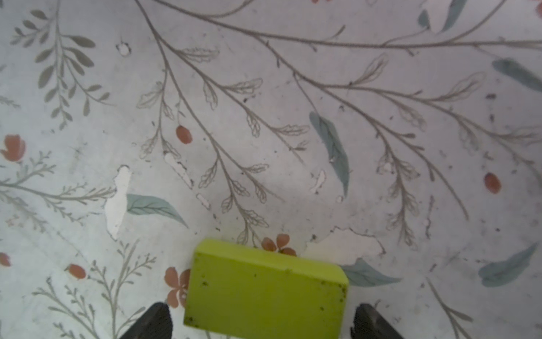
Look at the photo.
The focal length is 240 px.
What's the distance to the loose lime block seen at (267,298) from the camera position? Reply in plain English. In this image, the depth of the loose lime block seen at (267,298) is roughly 9.2 cm.
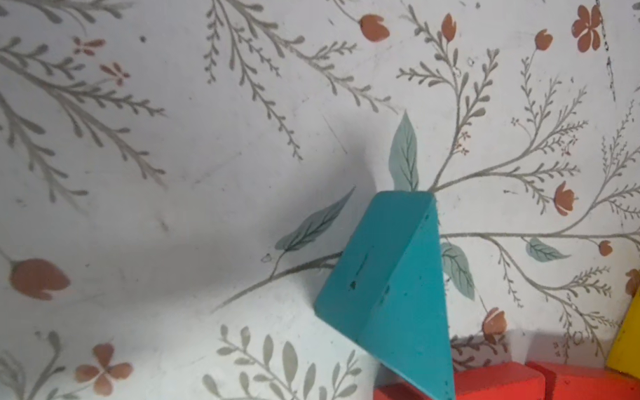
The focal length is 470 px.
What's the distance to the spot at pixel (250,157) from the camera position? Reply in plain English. In this image, the depth of the spot at pixel (250,157) is roughly 13.0 cm.
